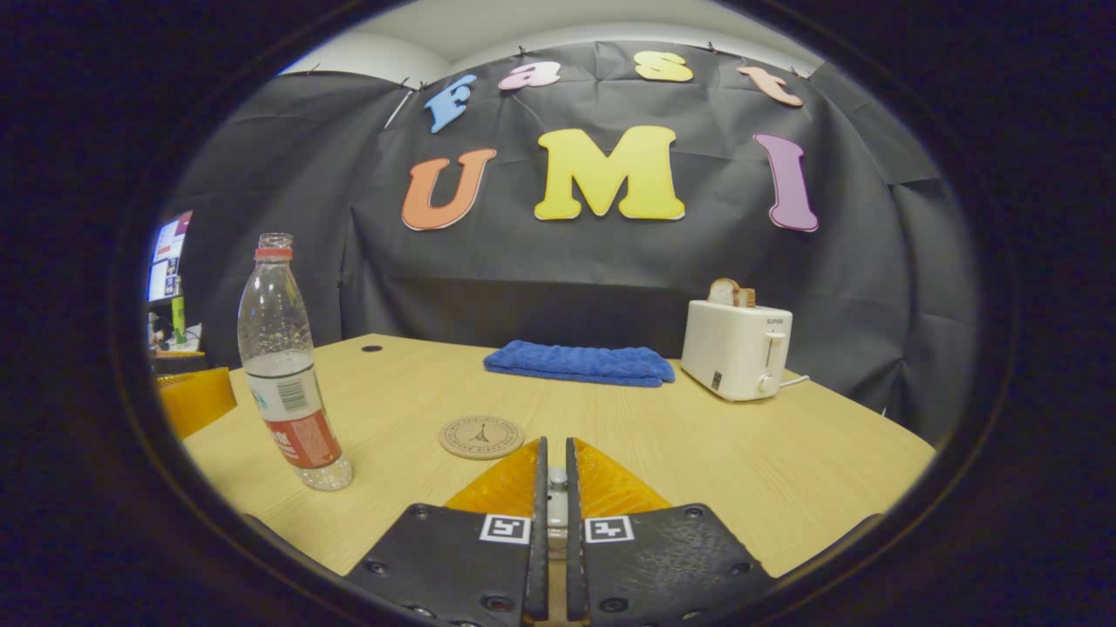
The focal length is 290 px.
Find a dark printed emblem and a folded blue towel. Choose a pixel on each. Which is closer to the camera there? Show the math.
Dark printed emblem: pixel (481, 436), depth ~ 28.8 cm
Folded blue towel: pixel (580, 363), depth ~ 56.7 cm
Comparison: 28.8 < 56.7
Closer: dark printed emblem
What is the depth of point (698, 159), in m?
0.504
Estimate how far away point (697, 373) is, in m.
0.508
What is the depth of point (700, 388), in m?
0.469
